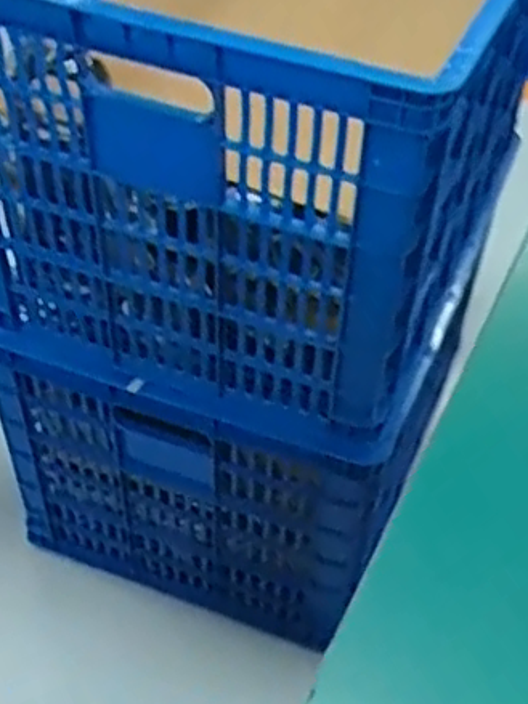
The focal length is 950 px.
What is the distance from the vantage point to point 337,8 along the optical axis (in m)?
1.21

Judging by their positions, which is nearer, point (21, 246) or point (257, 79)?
point (257, 79)

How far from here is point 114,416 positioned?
41.23 inches

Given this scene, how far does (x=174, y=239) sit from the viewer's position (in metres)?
0.86

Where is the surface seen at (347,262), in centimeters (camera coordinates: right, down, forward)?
(6.8, -7.3, 77.5)

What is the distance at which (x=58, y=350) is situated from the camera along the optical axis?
1017 mm

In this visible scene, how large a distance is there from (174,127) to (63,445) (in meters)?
0.53

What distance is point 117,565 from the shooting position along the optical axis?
1.30 m

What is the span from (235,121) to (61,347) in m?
0.40

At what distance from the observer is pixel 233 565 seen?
1.18 meters

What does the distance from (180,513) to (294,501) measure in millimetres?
169

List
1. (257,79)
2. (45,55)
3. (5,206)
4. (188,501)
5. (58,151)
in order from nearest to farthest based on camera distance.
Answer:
(257,79), (45,55), (58,151), (5,206), (188,501)

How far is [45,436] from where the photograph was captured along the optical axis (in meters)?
1.16

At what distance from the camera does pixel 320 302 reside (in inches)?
32.78

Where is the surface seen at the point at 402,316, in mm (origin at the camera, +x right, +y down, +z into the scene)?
(122, -31, 837)

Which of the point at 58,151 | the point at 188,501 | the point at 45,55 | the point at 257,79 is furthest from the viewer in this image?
the point at 188,501

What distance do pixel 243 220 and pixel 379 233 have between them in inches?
4.71

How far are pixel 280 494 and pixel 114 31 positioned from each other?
1.761 feet

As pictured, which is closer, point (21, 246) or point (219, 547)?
point (21, 246)

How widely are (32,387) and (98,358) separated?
0.11 meters

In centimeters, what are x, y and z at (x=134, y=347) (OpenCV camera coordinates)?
(-13.2, -0.4, 98.5)

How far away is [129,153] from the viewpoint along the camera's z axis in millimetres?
787

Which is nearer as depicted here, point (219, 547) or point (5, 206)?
point (5, 206)
